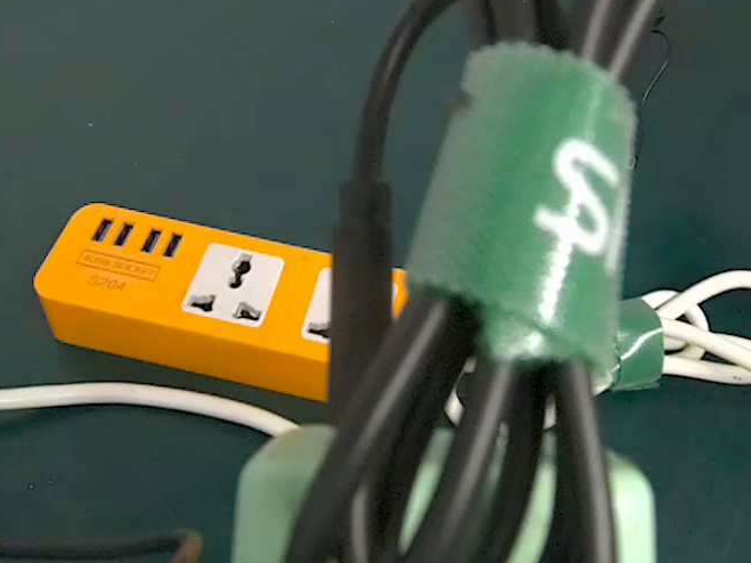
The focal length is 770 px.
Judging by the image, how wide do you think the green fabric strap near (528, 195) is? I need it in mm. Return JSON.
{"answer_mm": 19}

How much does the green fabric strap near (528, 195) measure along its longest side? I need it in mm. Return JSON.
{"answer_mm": 27}

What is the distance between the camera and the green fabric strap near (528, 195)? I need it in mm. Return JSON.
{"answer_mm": 68}

